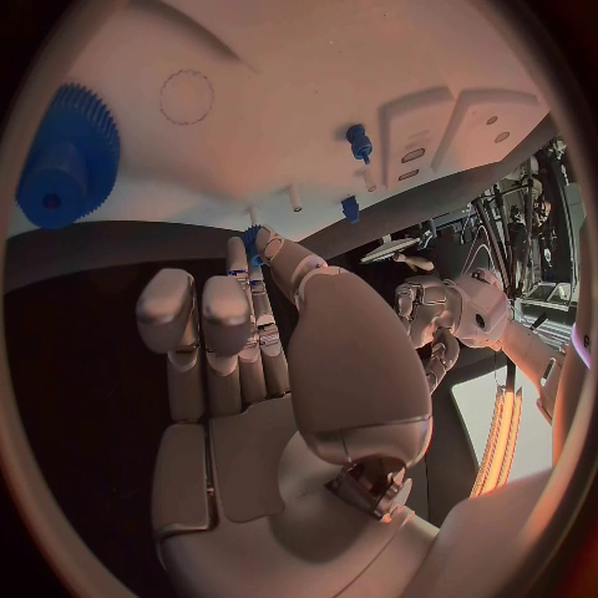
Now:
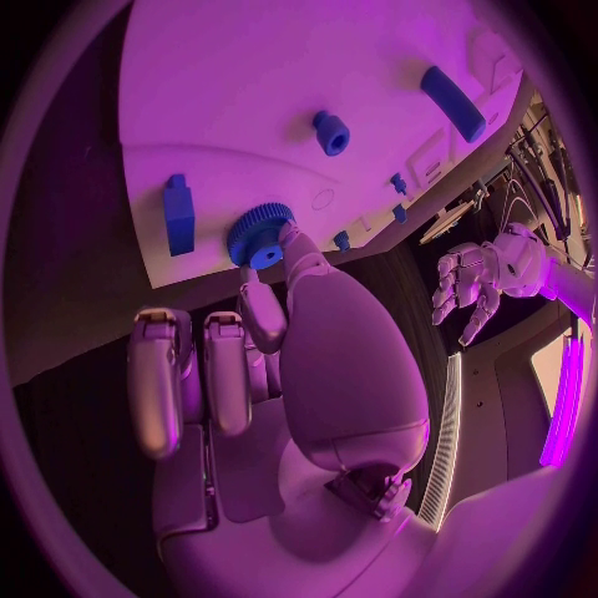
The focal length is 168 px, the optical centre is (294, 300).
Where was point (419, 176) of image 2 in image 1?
[392, 154]
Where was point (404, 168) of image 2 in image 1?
[375, 121]
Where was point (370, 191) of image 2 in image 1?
[308, 133]
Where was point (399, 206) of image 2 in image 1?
[352, 198]
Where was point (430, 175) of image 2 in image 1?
[406, 165]
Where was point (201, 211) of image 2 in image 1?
out of view
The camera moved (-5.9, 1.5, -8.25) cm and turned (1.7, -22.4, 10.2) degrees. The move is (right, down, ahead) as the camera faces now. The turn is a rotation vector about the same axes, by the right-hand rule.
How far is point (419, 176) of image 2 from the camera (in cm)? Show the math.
In image 1: (392, 154)
Lens distortion: too large to triangulate
Depth by eye ~ 15.5 cm
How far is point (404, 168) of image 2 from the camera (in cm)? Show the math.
In image 1: (375, 121)
Lens distortion: too large to triangulate
Depth by eye ~ 14.4 cm
